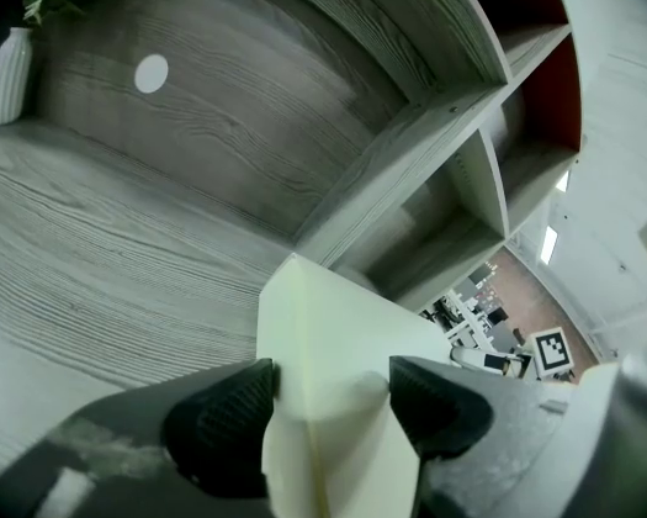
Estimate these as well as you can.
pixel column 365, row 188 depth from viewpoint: 21.0 centimetres
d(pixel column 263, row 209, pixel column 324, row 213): 9.6 centimetres
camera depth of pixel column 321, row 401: 6.8 centimetres
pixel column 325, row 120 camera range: 21.1 centimetres
